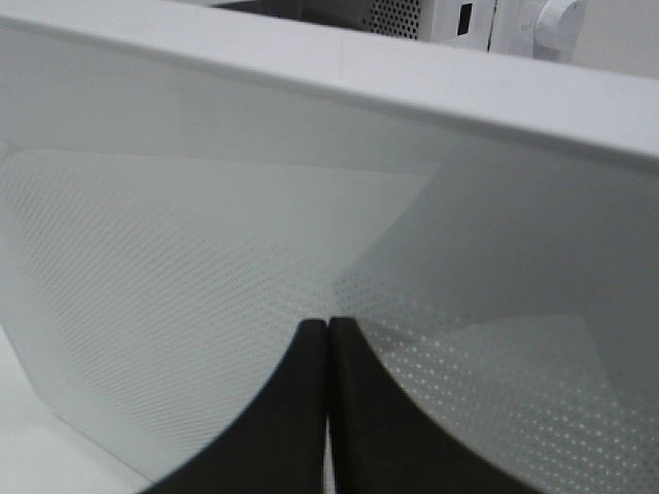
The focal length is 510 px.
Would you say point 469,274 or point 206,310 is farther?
point 206,310

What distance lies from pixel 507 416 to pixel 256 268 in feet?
0.23

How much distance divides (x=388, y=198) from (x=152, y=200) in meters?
0.07

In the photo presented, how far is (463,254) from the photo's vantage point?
10.2 centimetres

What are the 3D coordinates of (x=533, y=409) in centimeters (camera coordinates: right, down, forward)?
(4.5, 4.0, 11.2)

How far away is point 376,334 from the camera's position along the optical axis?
0.413 ft

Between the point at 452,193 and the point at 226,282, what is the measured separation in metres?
0.08

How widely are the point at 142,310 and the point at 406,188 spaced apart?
0.12m

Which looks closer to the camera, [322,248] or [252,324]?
[322,248]

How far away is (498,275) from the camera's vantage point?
0.328 feet

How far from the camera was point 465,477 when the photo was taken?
62 mm

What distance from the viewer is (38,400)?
1.097 feet

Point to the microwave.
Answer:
[449,26]

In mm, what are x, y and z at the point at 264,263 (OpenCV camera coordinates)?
(-17, 10, 135)

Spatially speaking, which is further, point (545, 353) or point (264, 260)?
point (264, 260)

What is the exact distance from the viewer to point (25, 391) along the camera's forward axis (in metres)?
0.34

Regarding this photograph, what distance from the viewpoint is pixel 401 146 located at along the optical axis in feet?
0.32

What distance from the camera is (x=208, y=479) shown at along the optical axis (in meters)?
0.06
